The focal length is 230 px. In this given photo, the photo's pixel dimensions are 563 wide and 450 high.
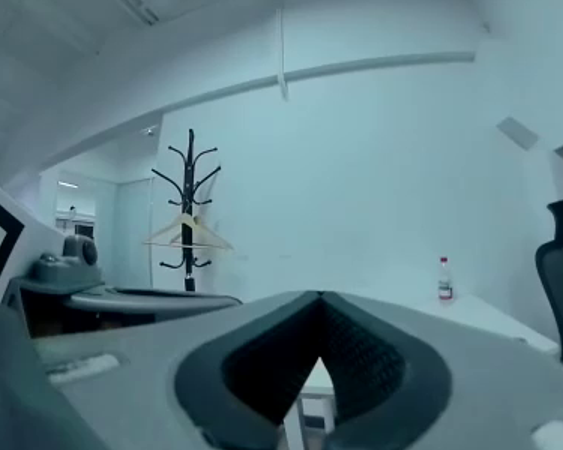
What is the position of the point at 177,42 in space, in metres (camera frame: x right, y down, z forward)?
(-1.066, -1.651, 1.670)

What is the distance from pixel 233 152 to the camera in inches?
56.64

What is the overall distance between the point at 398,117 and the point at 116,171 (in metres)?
4.990

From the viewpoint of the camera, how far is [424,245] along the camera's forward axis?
1.032 metres

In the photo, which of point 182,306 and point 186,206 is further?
point 186,206

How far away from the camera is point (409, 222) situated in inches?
41.78

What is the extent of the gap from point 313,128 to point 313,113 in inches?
4.14

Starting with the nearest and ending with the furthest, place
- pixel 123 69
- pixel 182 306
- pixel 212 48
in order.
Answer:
pixel 182 306
pixel 212 48
pixel 123 69

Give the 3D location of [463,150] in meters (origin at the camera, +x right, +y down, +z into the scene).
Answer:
(0.992, -0.375, 0.950)

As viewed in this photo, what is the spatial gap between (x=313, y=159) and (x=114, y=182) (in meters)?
4.743

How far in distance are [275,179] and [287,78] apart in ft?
2.290

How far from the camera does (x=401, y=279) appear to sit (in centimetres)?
107.1

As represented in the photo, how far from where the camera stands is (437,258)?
1006mm

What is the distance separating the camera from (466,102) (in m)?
0.929

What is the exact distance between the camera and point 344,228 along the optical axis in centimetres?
118.0

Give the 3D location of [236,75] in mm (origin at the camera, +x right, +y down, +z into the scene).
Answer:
(-359, -1046, 1405)

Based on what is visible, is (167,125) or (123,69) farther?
(123,69)

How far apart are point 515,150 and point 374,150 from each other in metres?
0.867

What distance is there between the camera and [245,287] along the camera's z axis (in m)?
1.376

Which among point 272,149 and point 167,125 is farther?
point 167,125

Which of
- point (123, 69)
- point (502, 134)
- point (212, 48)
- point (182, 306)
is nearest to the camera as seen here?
point (182, 306)

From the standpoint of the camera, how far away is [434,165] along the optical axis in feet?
3.315

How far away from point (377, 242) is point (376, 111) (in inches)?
29.69
